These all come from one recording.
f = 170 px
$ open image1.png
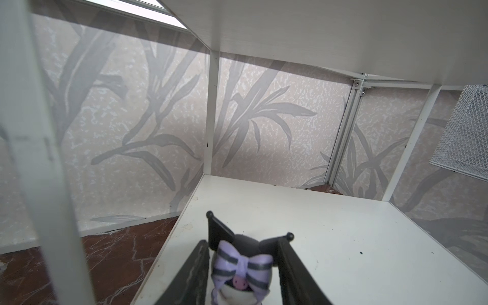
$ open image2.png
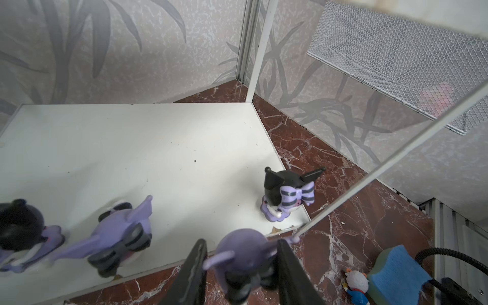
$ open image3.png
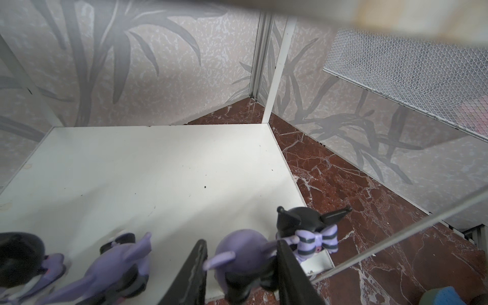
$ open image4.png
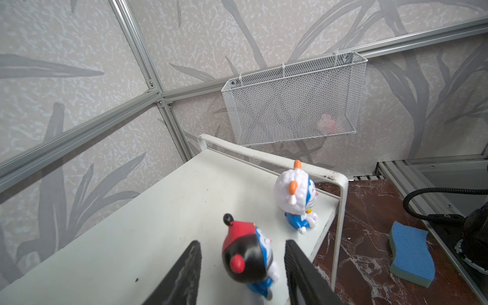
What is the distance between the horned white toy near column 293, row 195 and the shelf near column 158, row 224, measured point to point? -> Approximately 5.4 inches.
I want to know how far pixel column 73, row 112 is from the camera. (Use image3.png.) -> It's 13.7 inches away.
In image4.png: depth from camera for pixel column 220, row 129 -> Looks like 25.8 inches.
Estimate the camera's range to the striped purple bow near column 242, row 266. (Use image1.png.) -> Roughly 3.4 inches from the viewpoint.
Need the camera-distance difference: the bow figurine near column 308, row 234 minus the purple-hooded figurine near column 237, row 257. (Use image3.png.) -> The bow figurine near column 308, row 234 sits 1.0 inches further back.
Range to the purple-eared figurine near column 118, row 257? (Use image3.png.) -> 4.1 inches, roughly.
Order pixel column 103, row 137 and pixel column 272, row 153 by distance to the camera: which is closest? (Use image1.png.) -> Should be pixel column 103, row 137.
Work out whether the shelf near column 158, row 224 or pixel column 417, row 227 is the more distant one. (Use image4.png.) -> I'd go with pixel column 417, row 227.
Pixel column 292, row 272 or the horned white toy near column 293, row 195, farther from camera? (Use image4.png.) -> I think the horned white toy near column 293, row 195.
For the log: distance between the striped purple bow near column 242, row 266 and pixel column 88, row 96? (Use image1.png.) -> The distance is about 14.9 inches.
